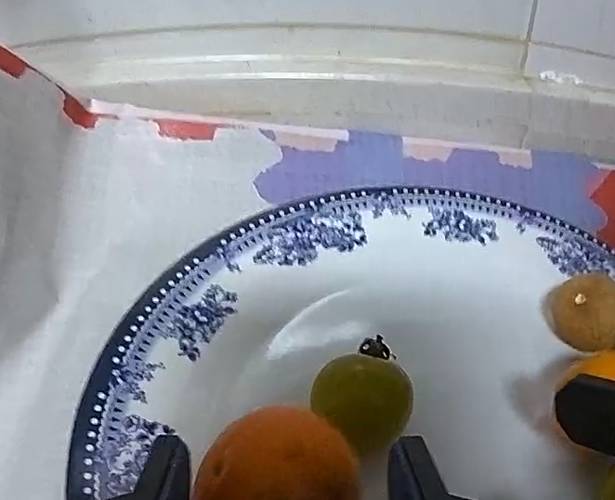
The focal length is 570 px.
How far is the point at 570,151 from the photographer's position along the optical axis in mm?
258

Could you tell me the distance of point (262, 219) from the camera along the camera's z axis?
21.2cm

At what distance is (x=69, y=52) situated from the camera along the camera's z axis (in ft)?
0.796

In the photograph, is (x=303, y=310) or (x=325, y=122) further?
(x=325, y=122)

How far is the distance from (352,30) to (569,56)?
0.104 meters

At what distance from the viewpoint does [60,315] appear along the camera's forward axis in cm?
20.1

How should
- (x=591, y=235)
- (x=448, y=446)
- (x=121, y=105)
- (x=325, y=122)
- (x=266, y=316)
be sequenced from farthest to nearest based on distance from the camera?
1. (x=325, y=122)
2. (x=121, y=105)
3. (x=591, y=235)
4. (x=266, y=316)
5. (x=448, y=446)

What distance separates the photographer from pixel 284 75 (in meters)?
0.242

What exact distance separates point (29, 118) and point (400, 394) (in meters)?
0.159

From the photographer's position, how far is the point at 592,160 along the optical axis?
257 millimetres

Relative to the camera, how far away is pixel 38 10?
22.9 centimetres

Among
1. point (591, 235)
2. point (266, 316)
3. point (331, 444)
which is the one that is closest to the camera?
point (331, 444)

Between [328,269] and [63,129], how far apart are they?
118 millimetres

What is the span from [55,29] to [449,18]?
18.0cm

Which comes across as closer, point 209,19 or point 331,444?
point 331,444

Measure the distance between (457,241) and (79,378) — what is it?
148mm

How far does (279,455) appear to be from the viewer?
11.8 centimetres

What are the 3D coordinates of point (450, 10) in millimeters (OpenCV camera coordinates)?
(63, -107, 232)

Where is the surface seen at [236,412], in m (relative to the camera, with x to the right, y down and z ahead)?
(-0.021, 0.047, 0.161)

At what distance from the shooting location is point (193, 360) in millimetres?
171

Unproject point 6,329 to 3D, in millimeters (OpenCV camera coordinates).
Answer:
(-106, 26, 180)

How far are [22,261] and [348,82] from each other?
153mm

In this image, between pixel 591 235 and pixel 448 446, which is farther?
pixel 591 235
